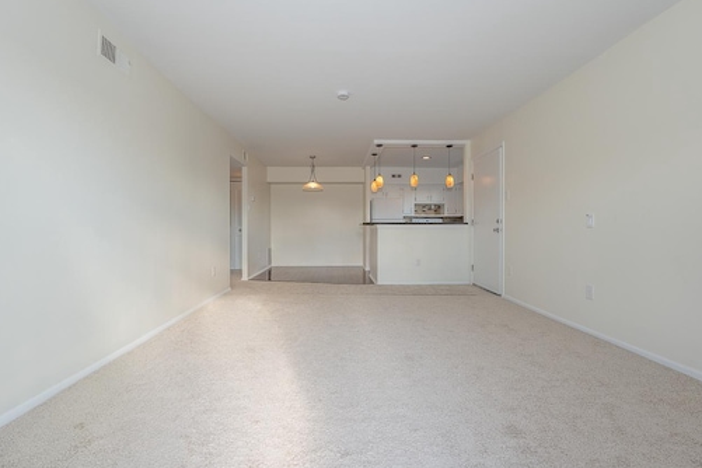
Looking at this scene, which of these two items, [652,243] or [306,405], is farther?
[652,243]

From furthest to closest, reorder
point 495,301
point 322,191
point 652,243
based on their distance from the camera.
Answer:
point 322,191, point 495,301, point 652,243

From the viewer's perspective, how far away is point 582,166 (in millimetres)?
3356

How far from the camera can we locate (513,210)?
4689 millimetres

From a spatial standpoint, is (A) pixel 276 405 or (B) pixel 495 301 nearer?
(A) pixel 276 405

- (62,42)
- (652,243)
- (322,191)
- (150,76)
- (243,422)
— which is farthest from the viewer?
(322,191)

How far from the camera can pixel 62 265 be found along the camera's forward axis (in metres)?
2.12

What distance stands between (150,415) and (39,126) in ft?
5.29

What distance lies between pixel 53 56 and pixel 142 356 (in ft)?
6.53

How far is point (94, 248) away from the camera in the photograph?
2.41 m

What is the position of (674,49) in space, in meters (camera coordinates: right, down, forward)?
(2.10, -1.20, 2.43)

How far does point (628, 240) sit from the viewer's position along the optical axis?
2.83 metres

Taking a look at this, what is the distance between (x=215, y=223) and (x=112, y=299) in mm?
2390

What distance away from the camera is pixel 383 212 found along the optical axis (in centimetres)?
905

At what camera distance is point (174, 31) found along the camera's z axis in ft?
8.86

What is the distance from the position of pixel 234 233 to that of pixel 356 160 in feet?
11.0

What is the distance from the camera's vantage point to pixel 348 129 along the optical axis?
17.9 feet

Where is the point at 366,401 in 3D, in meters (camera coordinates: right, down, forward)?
(0.08, 0.89, 1.99)

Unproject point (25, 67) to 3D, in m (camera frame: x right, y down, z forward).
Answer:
(-1.65, -0.84, 1.87)

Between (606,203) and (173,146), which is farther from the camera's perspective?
(173,146)

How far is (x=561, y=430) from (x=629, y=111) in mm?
2391

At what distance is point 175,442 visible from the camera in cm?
159

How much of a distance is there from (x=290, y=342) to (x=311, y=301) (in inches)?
68.1
